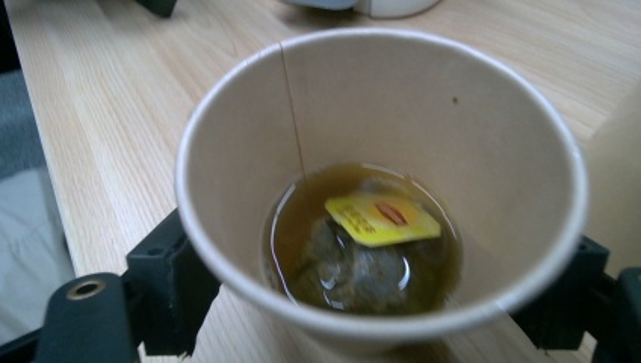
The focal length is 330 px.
Okay, the point at (567, 52) versus the point at (99, 179): which one's closer to the camera? Answer: The point at (99, 179), I think.
What's the distance to the point at (135, 147) from the camera position (inches)? Answer: Approximately 7.0 in.
what is distance between the point at (259, 49) and the point at (170, 37)
Measure in inches. Answer: 2.9 in or so.
I'm wondering how far the point at (567, 52) is from the point at (170, 200). Measure in inches. Answer: The distance is about 10.0 in.
Say the depth of the point at (215, 328). Measure in inches. Answer: Around 4.7 in.
Need depth of the point at (170, 200) from the camera. Measure in inches. Answer: 6.1 in, roughly.
what is distance between the point at (135, 147) and the point at (99, 179)
Measure in inches. Answer: It comes to 1.0 in.
